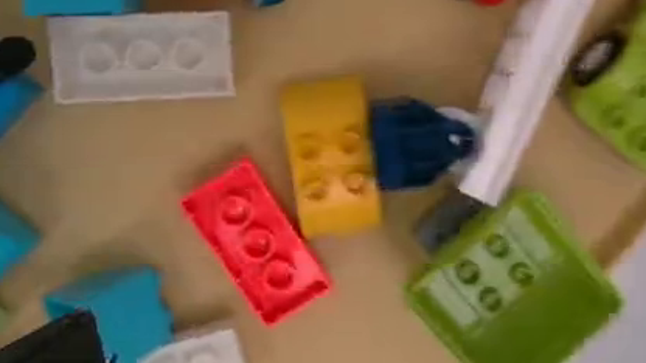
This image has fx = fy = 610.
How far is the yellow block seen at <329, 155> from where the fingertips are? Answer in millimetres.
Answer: roughly 147mm
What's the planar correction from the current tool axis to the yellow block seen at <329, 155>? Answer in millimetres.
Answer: 27mm left; 44mm down
